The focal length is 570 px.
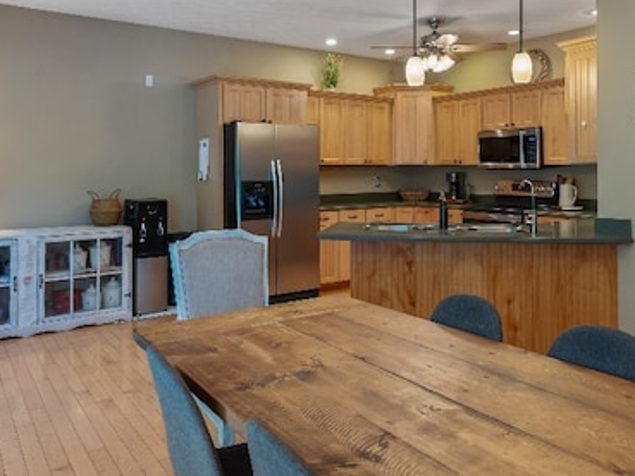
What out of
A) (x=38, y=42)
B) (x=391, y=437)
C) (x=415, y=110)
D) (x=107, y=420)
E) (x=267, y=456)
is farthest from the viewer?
(x=415, y=110)

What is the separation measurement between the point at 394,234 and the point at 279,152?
2.27m

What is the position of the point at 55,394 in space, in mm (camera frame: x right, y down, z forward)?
(-1511, 888, 3483)

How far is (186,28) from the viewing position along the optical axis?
17.4ft

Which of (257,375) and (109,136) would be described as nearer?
(257,375)

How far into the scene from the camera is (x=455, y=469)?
44.3 inches

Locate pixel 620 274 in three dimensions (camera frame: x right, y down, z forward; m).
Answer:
(1.75, 0.20, 3.26)

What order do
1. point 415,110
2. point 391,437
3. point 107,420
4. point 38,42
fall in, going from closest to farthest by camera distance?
point 391,437, point 107,420, point 38,42, point 415,110

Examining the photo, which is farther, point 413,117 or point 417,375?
point 413,117

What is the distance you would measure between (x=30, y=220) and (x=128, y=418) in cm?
251

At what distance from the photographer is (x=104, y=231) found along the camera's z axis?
484 cm

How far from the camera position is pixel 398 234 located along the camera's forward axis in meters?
3.34

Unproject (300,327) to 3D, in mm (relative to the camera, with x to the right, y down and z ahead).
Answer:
(-60, 319, 2143)

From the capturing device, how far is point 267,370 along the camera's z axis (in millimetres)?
1699

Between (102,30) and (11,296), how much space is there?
240cm

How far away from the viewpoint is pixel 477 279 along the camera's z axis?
11.1 feet

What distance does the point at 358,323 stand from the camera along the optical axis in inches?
85.8

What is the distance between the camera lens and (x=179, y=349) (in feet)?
6.30

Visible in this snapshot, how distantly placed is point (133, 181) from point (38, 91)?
1.10m

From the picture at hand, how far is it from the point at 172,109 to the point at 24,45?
135 centimetres

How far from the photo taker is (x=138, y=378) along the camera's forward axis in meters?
3.72

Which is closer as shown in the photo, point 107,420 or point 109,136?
point 107,420

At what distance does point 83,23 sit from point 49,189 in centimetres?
150
